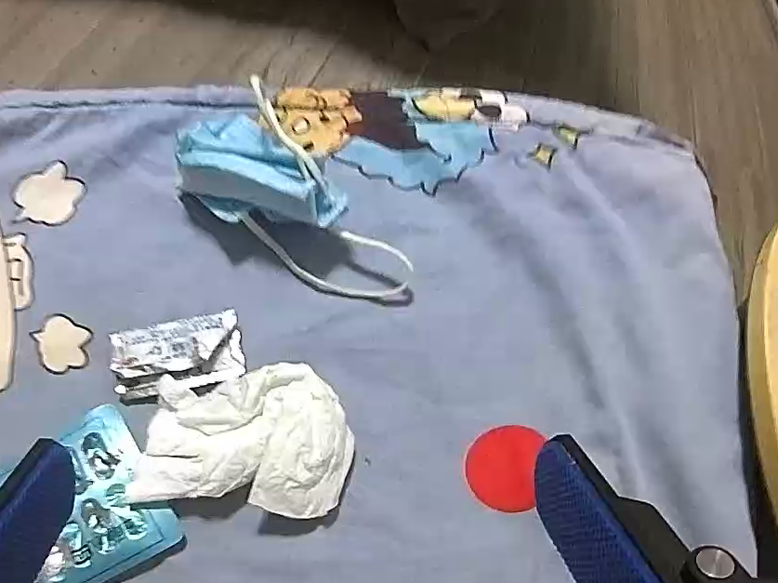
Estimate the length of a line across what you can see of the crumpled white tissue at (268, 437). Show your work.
Physical size ~ 8.5 cm
Edges: (149, 424), (354, 448)
Size in the image = sqrt((354 - 149)**2 + (448 - 424)**2) = 206 px
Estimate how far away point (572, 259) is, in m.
0.25
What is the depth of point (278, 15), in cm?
71.4
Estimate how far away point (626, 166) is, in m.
0.27
